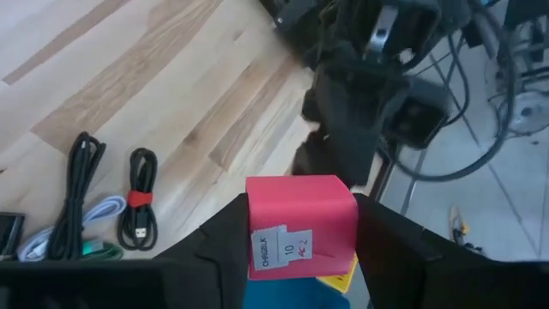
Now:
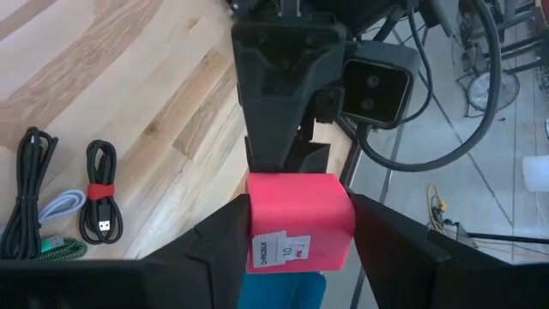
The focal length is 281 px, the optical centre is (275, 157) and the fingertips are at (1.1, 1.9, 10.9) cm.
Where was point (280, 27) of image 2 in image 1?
[366, 71]
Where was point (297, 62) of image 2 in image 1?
[370, 96]
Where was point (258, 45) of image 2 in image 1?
[344, 82]
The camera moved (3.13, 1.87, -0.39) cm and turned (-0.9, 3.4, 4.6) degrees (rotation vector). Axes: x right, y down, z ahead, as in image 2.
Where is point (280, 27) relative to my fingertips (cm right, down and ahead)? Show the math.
In image 1: (366, 71)
Lens distortion: small
With the camera's turn undone = (366, 71) rotated by (0.9, -3.4, -4.6) degrees = (341, 61)
Disparity in x = 341 - 280 = 61 px
Pixels from centre = 341 - 275 = 66 px
Depth = (focal length * move right - pixels from centre * move ahead) / disparity = (281 * 3.13 - 66 * (-0.39)) / 61 = (879.53 - (-25.74)) / 61 = 905.27 / 61 = 14.8 cm
Right of the camera = (x - centre x) * depth / focal length = (280 - 275) * 14.8 / 281 = 0.3 cm
Down from the camera = (y - centre y) * depth / focal length = (27 - 157) * 14.8 / 281 = -6.8 cm
Offset = (right, down, depth) - fingertips = (0.3, -6.8, 14.8) - (1.1, 1.9, 10.9) = (-0.8, -8.7, 3.9) cm
Would the fingertips close on that exact spot? no
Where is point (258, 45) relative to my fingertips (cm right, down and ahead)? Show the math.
In image 1: (344, 82)
Lens distortion: small
With the camera's turn undone = (344, 82) rotated by (0.9, -3.4, -4.6) degrees = (321, 74)
Disparity in x = 321 - 258 = 63 px
Pixels from centre = 321 - 275 = 46 px
Depth = (focal length * move right - pixels from centre * move ahead) / disparity = (281 * 3.13 - 46 * (-0.39)) / 63 = (879.53 - (-17.94)) / 63 = 897.47 / 63 = 14.2 cm
Right of the camera = (x - centre x) * depth / focal length = (258 - 275) * 14.2 / 281 = -0.9 cm
Down from the camera = (y - centre y) * depth / focal length = (45 - 157) * 14.2 / 281 = -5.7 cm
Offset = (right, down, depth) - fingertips = (-0.9, -5.7, 14.2) - (1.1, 1.9, 10.9) = (-2.0, -7.6, 3.3) cm
Would the fingertips close on that exact spot? no
